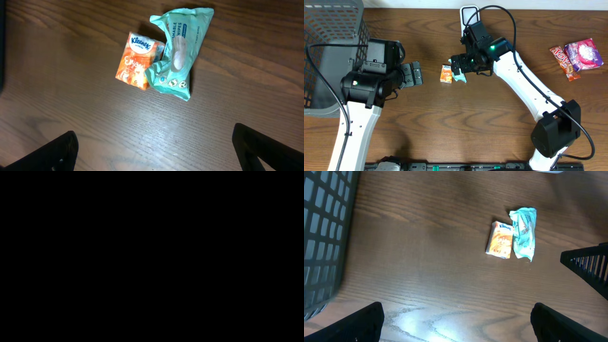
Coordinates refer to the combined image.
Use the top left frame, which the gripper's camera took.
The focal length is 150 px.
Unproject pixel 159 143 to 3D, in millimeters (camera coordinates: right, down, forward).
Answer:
(16, 100, 263)

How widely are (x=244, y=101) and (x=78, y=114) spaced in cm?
29.4

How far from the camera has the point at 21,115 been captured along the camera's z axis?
14.00 inches

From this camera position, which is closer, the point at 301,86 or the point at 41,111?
the point at 301,86

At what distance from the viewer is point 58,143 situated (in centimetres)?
7.8

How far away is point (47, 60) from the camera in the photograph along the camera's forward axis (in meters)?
0.310

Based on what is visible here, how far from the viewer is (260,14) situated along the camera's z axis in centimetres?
19.6

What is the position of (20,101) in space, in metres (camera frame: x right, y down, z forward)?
(-0.299, 0.039, 0.350)

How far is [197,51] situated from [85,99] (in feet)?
0.724

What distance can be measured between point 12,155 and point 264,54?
1.887 feet

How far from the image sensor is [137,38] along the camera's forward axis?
21.3 centimetres

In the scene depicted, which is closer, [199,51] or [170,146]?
[199,51]

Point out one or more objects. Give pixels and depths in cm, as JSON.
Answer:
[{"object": "crumpled teal plastic wipes packet", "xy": [178, 52], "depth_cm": 19.0}, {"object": "small orange Kleenex tissue pack", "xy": [138, 60], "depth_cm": 21.6}]

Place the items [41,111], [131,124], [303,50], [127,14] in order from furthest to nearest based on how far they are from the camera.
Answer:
[41,111], [131,124], [127,14], [303,50]

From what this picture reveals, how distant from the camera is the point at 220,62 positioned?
0.217m

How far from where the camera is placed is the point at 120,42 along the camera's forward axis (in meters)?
0.257

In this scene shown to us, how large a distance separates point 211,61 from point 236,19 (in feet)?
0.207

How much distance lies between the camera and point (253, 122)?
21.5cm
